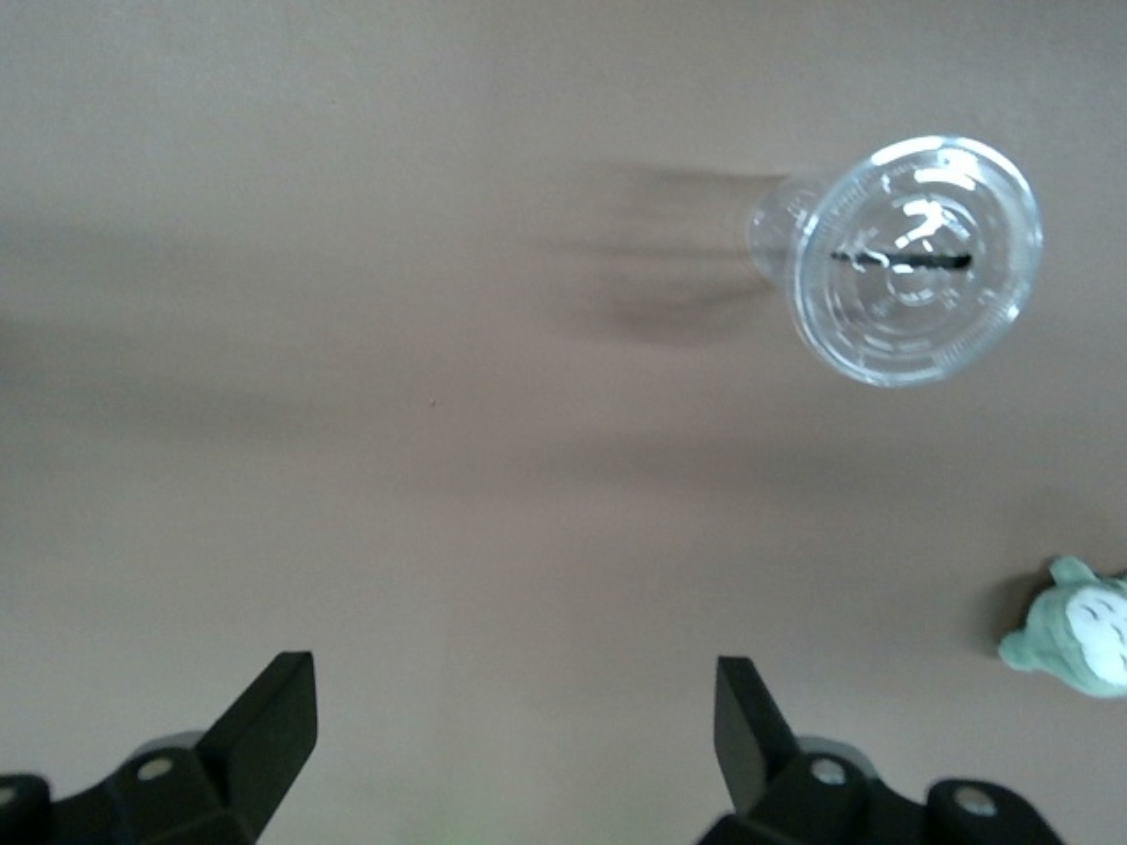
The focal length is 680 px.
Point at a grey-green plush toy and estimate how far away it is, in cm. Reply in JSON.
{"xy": [1075, 631], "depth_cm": 45.3}
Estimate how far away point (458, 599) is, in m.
0.488
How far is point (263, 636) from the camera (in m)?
0.494
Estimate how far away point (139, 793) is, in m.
0.100
